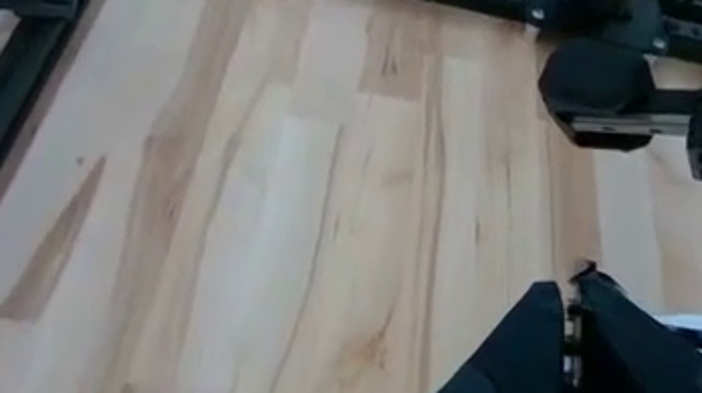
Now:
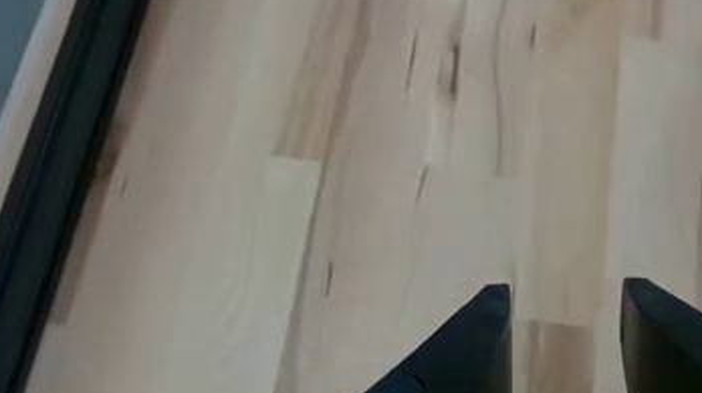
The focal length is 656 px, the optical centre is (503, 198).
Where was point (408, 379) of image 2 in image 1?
on the gripper
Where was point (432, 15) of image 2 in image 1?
out of view
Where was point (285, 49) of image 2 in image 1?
out of view
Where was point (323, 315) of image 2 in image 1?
out of view
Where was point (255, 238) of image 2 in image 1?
out of view
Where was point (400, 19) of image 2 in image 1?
out of view
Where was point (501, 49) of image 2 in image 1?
out of view
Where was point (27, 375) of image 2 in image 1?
out of view
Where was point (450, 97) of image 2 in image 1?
out of view
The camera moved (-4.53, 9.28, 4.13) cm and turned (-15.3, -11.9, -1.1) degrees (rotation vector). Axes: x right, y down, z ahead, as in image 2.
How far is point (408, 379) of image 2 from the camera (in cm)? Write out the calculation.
Match in image 1: it moves with the camera, so can't triangulate
Depth by eye ≈ 7.1 cm
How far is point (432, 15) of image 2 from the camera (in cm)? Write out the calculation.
Match in image 1: out of view, so can't triangulate
Depth by eye ≈ 32.1 cm
